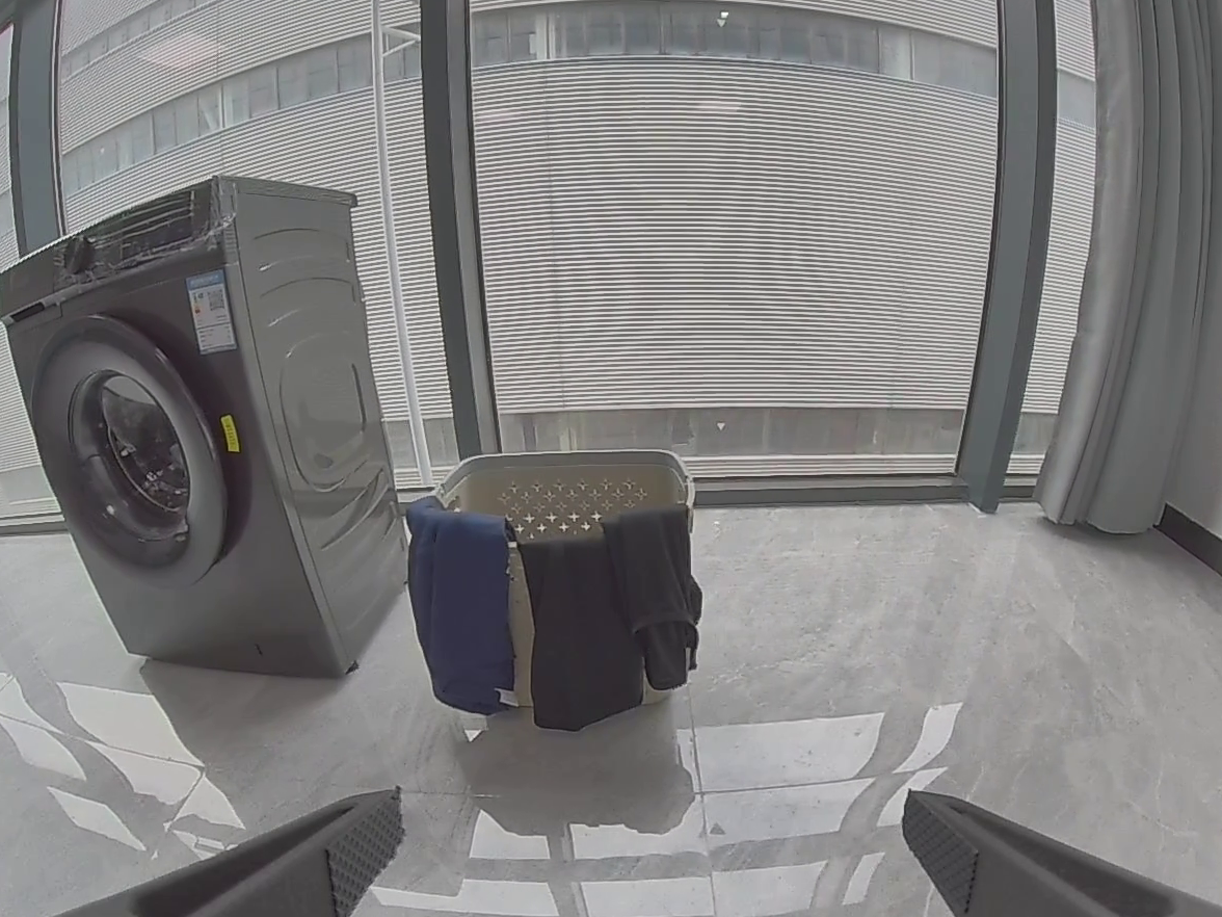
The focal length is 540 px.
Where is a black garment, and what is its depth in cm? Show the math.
Position in the image: (647, 540)
Opposite edges: (643, 509), (682, 684)
Size in the image = √((682 - 643)² + (684 - 509)²) = 179 px
Actual size ≈ 23.2 cm
Depth = focal length · actual size / size in the image = 540 · 23.2 / 179 = 70.0 cm
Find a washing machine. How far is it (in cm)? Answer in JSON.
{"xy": [190, 340], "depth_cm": 60.0}
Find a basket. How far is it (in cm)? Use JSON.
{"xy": [550, 495], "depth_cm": 92.8}
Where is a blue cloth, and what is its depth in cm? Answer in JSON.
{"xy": [460, 584], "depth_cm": 67.2}
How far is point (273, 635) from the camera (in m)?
0.84
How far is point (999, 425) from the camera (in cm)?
135.2
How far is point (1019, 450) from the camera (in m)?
1.49
